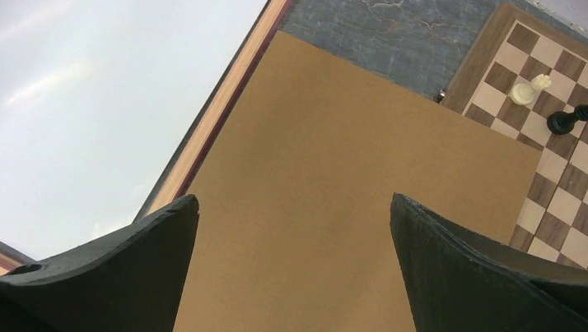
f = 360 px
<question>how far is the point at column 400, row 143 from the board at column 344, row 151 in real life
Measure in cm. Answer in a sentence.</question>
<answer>A straight line from the board at column 344, row 151 to the point at column 400, row 143 would be 5.9 cm long.</answer>
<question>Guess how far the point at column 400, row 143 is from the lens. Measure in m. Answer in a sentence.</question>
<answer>The estimated depth of the point at column 400, row 143 from the camera is 0.363 m.</answer>
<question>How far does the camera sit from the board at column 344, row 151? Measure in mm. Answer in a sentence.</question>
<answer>The board at column 344, row 151 appears at a camera distance of 360 mm.</answer>
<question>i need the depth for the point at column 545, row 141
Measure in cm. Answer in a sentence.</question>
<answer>The point at column 545, row 141 sits 37.6 cm from the camera.</answer>
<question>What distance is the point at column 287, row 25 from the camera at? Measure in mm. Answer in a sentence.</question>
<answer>The point at column 287, row 25 sits 418 mm from the camera.</answer>
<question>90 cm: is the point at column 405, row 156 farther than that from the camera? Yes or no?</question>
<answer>No</answer>
